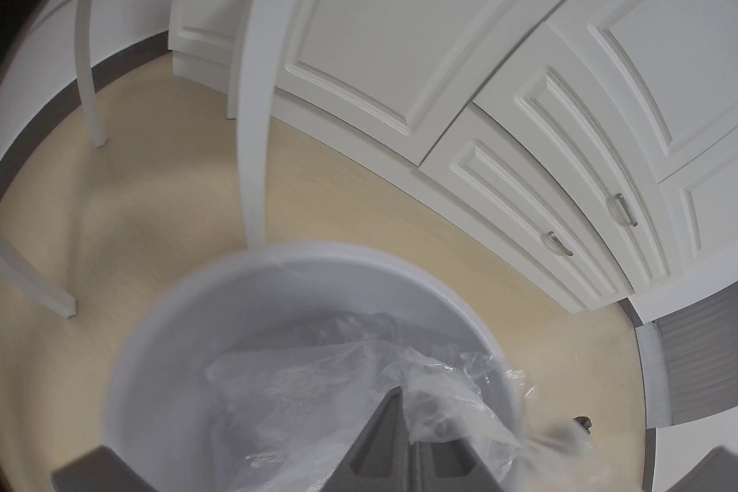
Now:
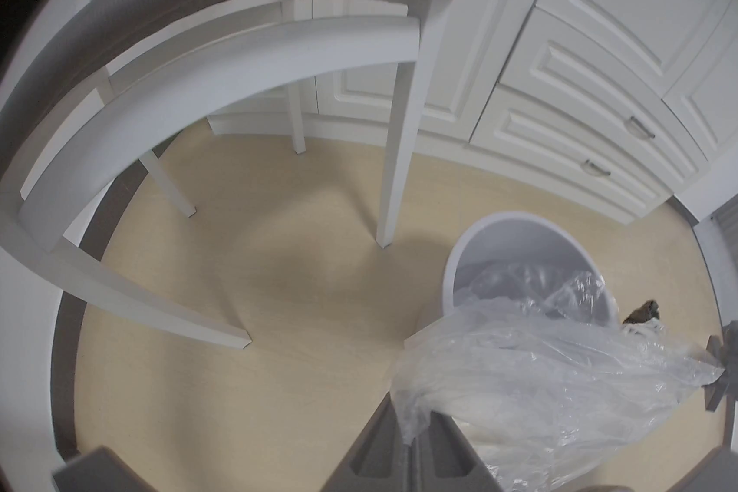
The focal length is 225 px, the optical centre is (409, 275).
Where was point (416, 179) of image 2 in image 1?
[337, 189]
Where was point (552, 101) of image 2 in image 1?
[530, 145]
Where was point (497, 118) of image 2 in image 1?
[458, 147]
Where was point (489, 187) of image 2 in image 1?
[426, 228]
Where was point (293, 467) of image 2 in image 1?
out of view
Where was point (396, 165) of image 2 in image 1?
[235, 128]
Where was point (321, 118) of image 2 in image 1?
hidden
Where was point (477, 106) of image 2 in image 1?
[438, 124]
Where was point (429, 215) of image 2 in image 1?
[331, 235]
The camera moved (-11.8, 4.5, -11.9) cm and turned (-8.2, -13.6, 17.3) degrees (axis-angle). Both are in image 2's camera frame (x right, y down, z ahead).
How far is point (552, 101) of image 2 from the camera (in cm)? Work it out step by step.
In image 1: (530, 145)
Lens distortion: too large to triangulate
Depth ≈ 37.4 cm
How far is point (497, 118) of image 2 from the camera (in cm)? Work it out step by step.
In image 1: (458, 147)
Lens distortion: too large to triangulate
Depth ≈ 45.7 cm
